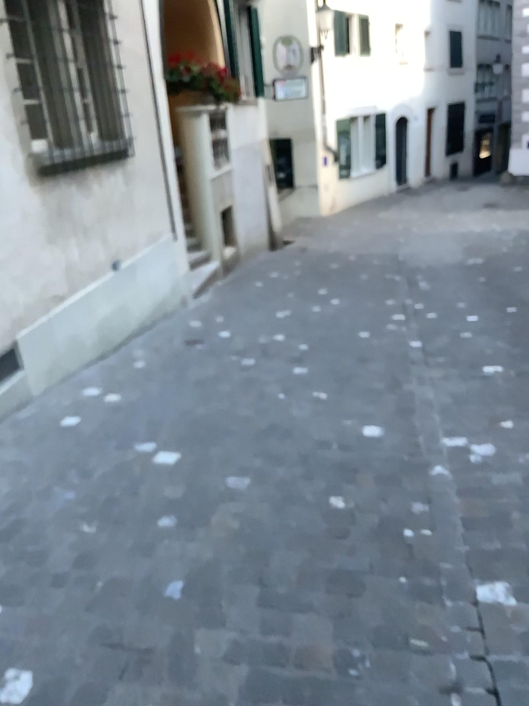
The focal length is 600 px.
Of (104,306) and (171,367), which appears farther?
(104,306)

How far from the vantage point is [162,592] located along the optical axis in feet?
6.18

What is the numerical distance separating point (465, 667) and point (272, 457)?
137 cm

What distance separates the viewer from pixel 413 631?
5.59ft

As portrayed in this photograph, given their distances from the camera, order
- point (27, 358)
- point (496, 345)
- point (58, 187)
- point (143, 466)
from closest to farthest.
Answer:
1. point (143, 466)
2. point (27, 358)
3. point (58, 187)
4. point (496, 345)

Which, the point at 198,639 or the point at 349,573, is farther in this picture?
the point at 349,573

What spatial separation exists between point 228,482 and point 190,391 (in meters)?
1.28

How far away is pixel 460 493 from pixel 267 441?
0.98 metres

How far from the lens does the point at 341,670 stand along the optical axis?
61.8 inches

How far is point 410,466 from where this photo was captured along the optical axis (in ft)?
8.82

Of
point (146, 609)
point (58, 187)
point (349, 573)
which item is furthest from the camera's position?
point (58, 187)

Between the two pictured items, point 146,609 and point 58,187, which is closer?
point 146,609

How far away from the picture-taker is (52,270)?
4.00m

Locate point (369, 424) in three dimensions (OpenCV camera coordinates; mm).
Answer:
(563, 422, 3168)

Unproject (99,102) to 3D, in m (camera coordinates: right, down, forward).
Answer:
(-1.29, -1.91, 4.68)

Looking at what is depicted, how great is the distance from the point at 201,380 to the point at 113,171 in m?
2.07

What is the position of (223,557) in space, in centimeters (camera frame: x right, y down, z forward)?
(-14, 73, 206)

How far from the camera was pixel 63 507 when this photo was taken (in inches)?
95.5

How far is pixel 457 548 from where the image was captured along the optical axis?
208 cm

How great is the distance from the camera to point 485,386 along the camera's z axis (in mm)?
3629

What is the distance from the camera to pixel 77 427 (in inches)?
129

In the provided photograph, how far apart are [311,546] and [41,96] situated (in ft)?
10.9

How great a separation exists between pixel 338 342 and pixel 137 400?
1.77 metres
